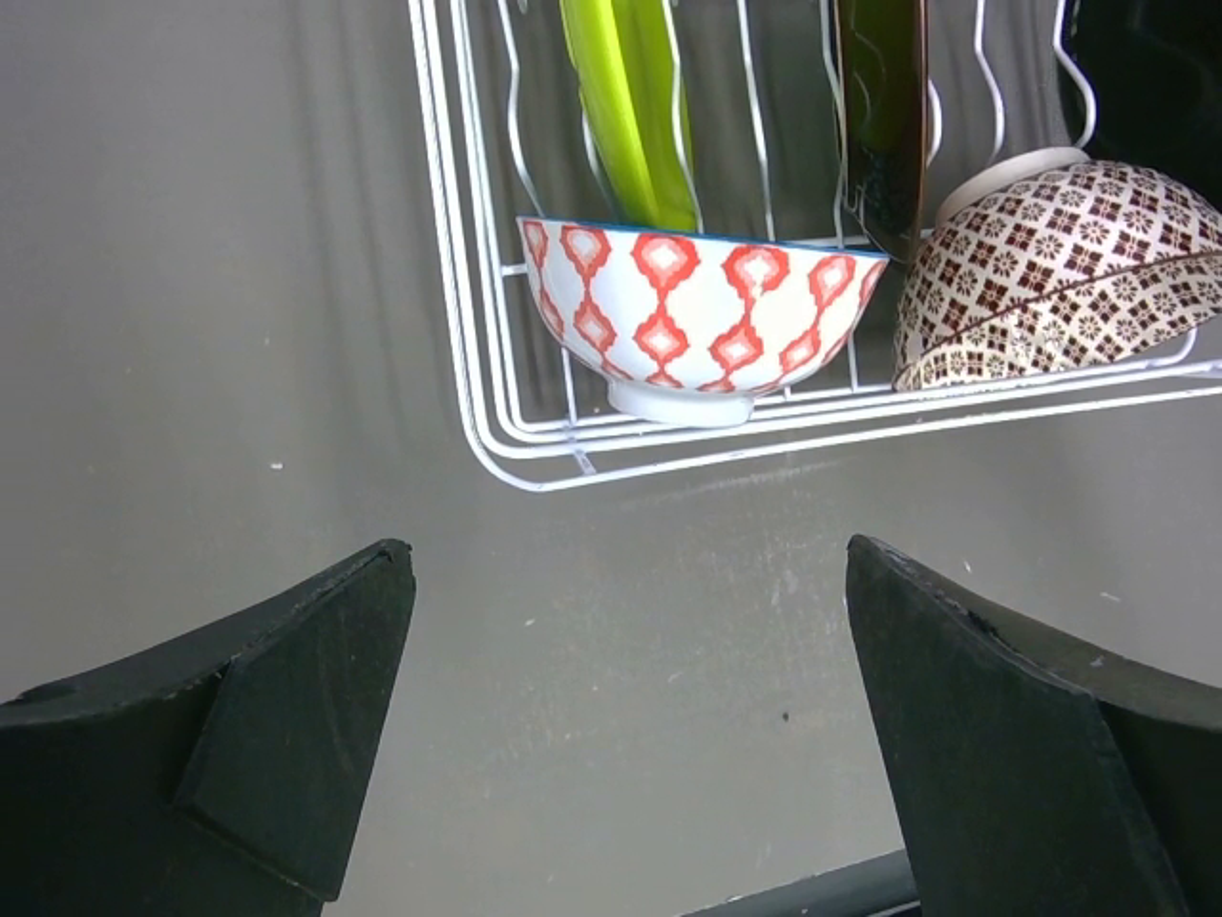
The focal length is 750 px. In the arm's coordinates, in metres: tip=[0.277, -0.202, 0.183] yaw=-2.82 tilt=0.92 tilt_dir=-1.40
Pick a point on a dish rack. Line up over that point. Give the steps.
Dish rack: at (464, 363)
Spot straight below the gripper: (554, 519)
Gap right in the picture: about -0.037 m
Gap up in the picture: about 0.064 m
Picture right, in the arm's axes = (cos(yaw), sin(yaw)) = (cos(-2.82), sin(-2.82)) = (-0.949, -0.316)
Picture up, in the arm's axes = (-sin(yaw), cos(yaw)) = (0.316, -0.949)
Move = gap right * picture right + gap up * picture up = -0.037 * (-0.949, -0.316) + 0.064 * (0.316, -0.949) = (0.055, -0.049) m
Target = tip + move = (0.277, -0.202) + (0.055, -0.049) = (0.332, -0.251) m
Distance to move = sqrt(0.055^2 + (-0.049)^2) = 0.074 m
Lined up to begin with (within 0.02 m)? 0.074 >= 0.02, so no
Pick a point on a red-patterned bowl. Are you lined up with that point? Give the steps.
Red-patterned bowl: at (697, 316)
Spot straight below the gripper: (554, 519)
Gap right in the picture: about 0.028 m
Gap up in the picture: about 0.060 m
Picture right, in the arm's axes = (cos(yaw), sin(yaw)) = (cos(-2.82), sin(-2.82)) = (-0.949, -0.316)
Picture up, in the arm's axes = (-sin(yaw), cos(yaw)) = (0.316, -0.949)
Move = gap right * picture right + gap up * picture up = 0.028 * (-0.949, -0.316) + 0.060 * (0.316, -0.949) = (-0.008, -0.066) m
Target = tip + move = (0.277, -0.202) + (-0.008, -0.066) = (0.269, -0.268) m
Distance to move = sqrt((-0.008)^2 + (-0.066)^2) = 0.066 m
Lined up (within 0.02 m)? 0.066 >= 0.02, so no
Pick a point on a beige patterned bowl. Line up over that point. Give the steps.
Beige patterned bowl: at (1060, 268)
Spot straight below the gripper: (554, 519)
Gap right in the picture: about 0.151 m
Gap up in the picture: about 0.082 m
Picture right, in the arm's axes = (cos(yaw), sin(yaw)) = (cos(-2.82), sin(-2.82)) = (-0.949, -0.316)
Picture up, in the arm's axes = (-sin(yaw), cos(yaw)) = (0.316, -0.949)
Move = gap right * picture right + gap up * picture up = 0.151 * (-0.949, -0.316) + 0.082 * (0.316, -0.949) = (-0.117, -0.126) m
Target = tip + move = (0.277, -0.202) + (-0.117, -0.126) = (0.160, -0.328) m
Distance to move = sqrt((-0.117)^2 + (-0.126)^2) = 0.172 m
Lined up to begin with (within 0.02 m)? 0.172 >= 0.02, so no
